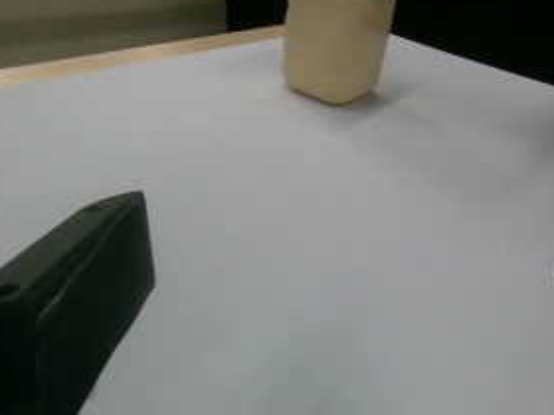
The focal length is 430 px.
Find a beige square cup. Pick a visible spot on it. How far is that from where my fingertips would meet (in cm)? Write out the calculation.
Where the fingertips would meet: at (352, 203), depth ≈ 11.2 cm
Beige square cup: at (339, 12), depth ≈ 36.4 cm
Forward = object depth − fingertip depth = 36.4 − 11.2 = 25.2 cm
Right of the fingertips ≈ 1.3 cm
Down from the fingertips ≈ -14.7 cm
Distance = √(forward² + right² + down²) = √(25.2² + 1.3² + (-14.7)²) = 29.2 cm
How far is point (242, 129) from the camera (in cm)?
35.6
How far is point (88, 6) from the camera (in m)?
1.39
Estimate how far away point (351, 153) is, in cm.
34.6
